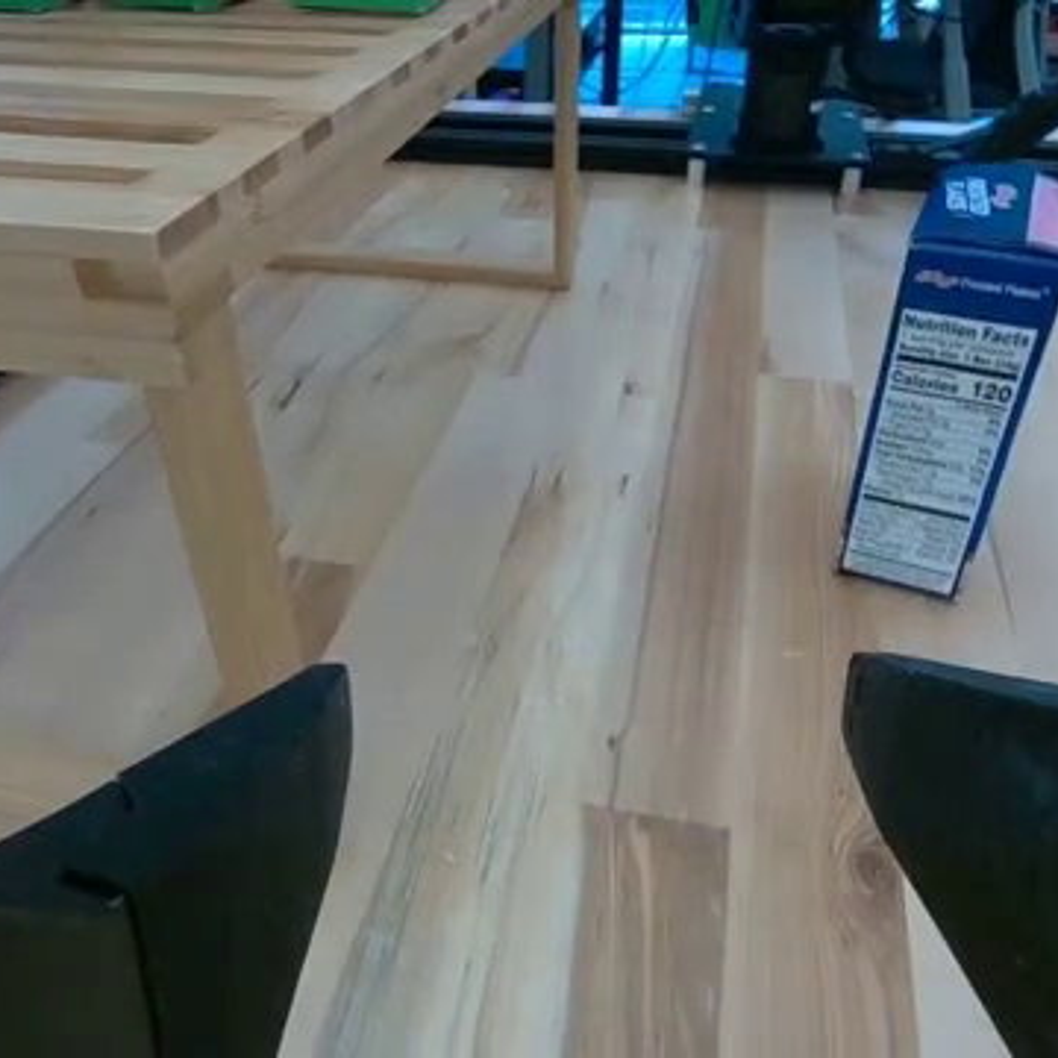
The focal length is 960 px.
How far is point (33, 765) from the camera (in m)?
0.284
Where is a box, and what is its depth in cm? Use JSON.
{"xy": [991, 236], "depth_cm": 26.3}
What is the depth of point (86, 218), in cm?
15.4
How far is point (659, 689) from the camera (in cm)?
30.5
